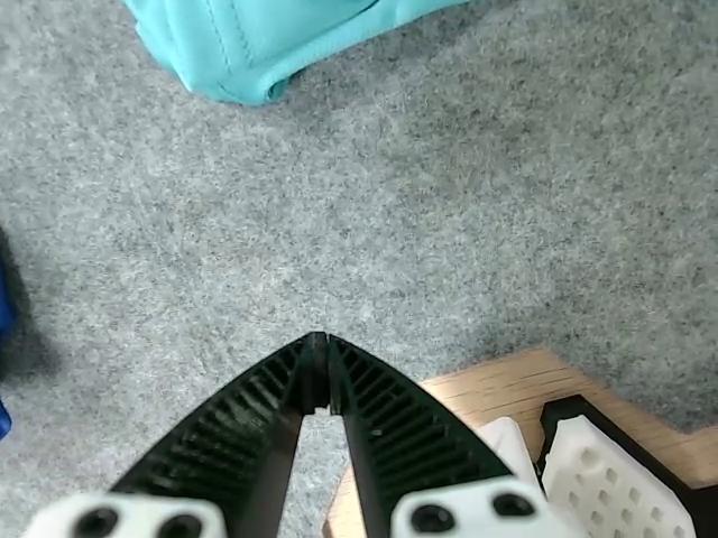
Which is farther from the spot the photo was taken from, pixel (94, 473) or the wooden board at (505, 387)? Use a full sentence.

Between pixel (94, 473) and the wooden board at (505, 387), the more distant from the lens is pixel (94, 473).

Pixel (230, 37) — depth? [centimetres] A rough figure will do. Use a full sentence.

In this image, the depth of pixel (230, 37) is roughly 14 cm.

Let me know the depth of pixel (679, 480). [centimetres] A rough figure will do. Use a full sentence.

Along the camera's viewing axis, pixel (679, 480) is 18 cm out.

